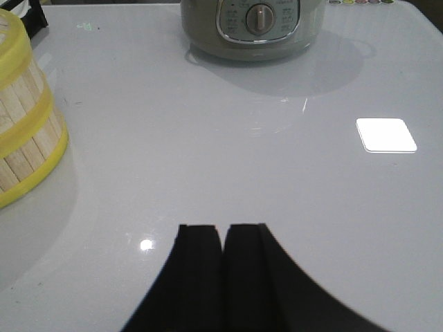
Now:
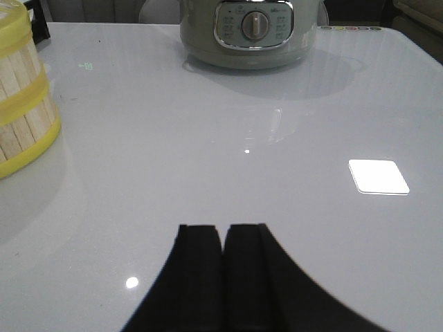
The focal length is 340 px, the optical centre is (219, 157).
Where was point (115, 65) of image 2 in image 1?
[117, 58]
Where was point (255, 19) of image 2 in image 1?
[260, 12]
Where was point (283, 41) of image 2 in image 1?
[289, 33]
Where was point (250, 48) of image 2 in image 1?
[255, 41]
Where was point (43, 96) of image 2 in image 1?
[48, 113]
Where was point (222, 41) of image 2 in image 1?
[226, 35]
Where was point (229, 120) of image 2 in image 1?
[235, 123]
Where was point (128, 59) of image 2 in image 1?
[129, 50]
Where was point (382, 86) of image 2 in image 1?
[392, 75]
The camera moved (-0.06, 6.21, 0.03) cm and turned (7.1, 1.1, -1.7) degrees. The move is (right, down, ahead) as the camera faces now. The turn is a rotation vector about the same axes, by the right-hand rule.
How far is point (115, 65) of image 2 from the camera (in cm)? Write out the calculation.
Match in image 1: (117, 58)
Lens distortion: small
With the camera's turn undone = (117, 58) rotated by (-7.1, -1.1, 1.7) degrees = (115, 99)
Parallax in y = 99 - 65 = 34 px
Pixels from centre = 99 - 157 = -58 px
Depth = (focal length * move down - pixels from centre * move ahead) / parallax = (340 * 6.21 - (-58) * 0.03) / 34 = (2111.4 - (-1.74)) / 34 = 2113.14 / 34 = 62.2 cm
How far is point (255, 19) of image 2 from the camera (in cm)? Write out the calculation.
Match in image 1: (260, 12)
Lens distortion: small
With the camera's turn undone = (260, 12) rotated by (-7.1, -1.1, 1.7) degrees = (255, 61)
Parallax in y = 61 - 19 = 42 px
Pixels from centre = 61 - 157 = -96 px
Depth = (focal length * move down - pixels from centre * move ahead) / parallax = (340 * 6.21 - (-96) * 0.03) / 42 = (2111.4 - (-2.88)) / 42 = 2114.28 / 42 = 50.3 cm
